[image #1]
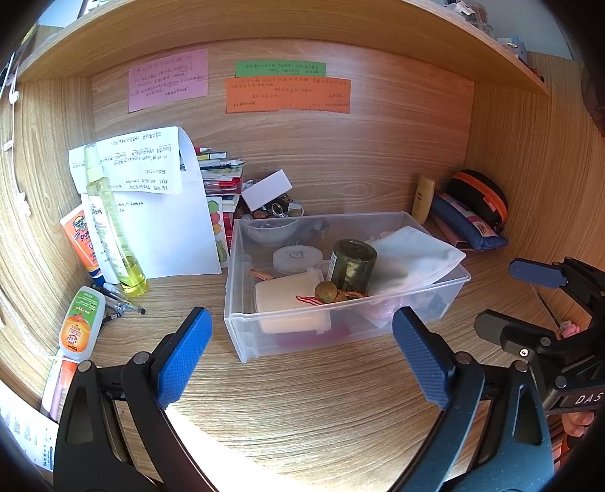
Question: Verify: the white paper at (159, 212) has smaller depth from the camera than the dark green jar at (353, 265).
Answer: nope

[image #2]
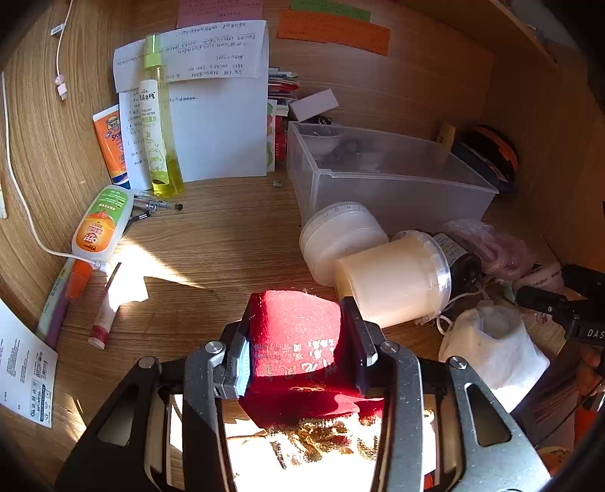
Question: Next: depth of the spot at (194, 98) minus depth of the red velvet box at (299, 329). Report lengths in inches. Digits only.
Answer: 5.5

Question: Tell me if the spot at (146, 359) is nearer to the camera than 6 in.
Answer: yep

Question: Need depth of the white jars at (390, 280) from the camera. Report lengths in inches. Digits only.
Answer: 5.1

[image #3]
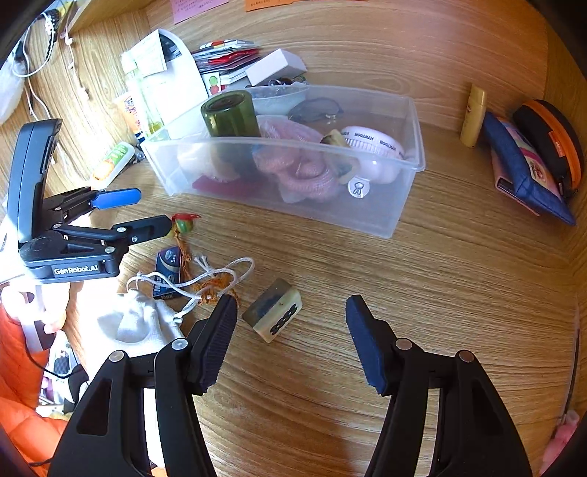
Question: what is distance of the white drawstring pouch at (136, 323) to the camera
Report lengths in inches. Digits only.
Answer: 4.1

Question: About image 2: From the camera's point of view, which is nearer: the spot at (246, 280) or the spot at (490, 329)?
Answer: spot at (490, 329)

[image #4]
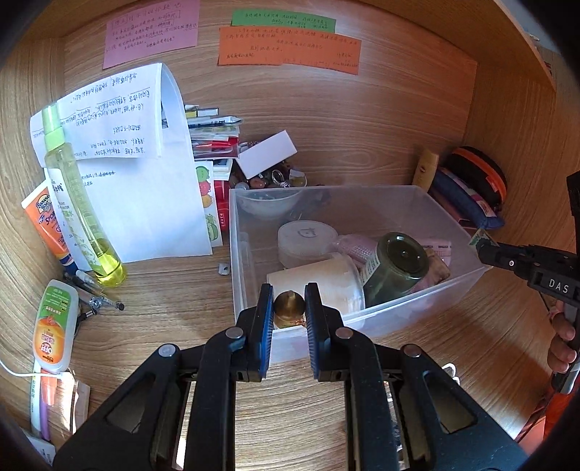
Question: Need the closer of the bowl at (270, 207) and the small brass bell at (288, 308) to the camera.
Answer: small brass bell

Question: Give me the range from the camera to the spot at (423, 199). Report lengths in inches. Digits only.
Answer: 10.5

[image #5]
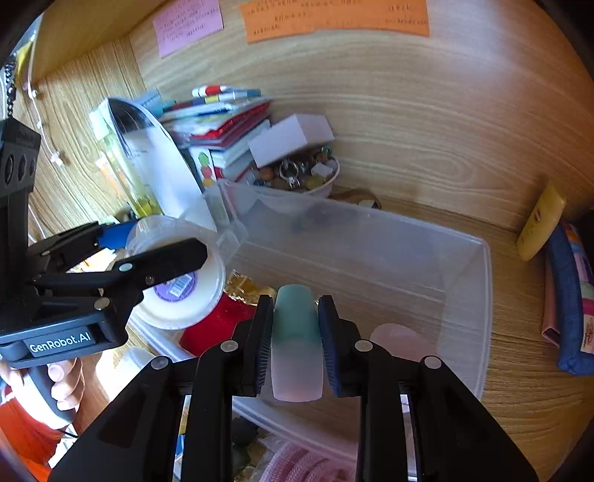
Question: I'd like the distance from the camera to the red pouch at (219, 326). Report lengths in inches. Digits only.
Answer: 7.2

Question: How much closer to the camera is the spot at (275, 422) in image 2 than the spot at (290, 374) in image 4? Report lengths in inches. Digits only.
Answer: 3.1

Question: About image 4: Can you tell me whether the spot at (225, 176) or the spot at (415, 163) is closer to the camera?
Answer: spot at (225, 176)

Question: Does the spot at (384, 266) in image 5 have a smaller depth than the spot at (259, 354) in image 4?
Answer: nope

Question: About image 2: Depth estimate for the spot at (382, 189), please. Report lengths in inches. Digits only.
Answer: 7.6

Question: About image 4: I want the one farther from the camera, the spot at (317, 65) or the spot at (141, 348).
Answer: spot at (317, 65)

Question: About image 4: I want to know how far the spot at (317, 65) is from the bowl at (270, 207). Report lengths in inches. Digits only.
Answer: 8.8

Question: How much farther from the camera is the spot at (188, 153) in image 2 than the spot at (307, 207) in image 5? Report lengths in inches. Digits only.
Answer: 3.1

